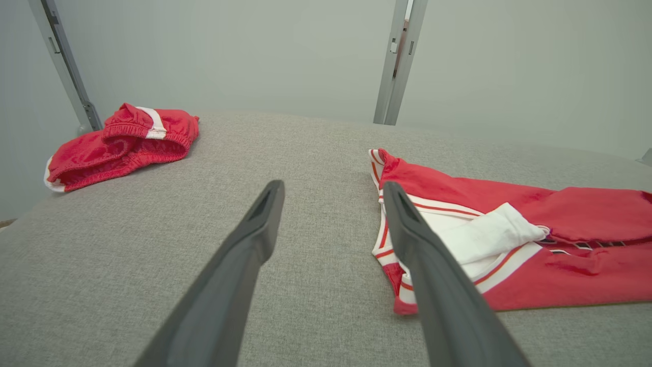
Find any garment. Give the pixel, then the depth in cm. If it isn't there, say "unknown".
<560, 275>, 21 cm
Find the distance between the surface at <567, 232> and the camera. Report lengths in cm. Leave out the unit.
24
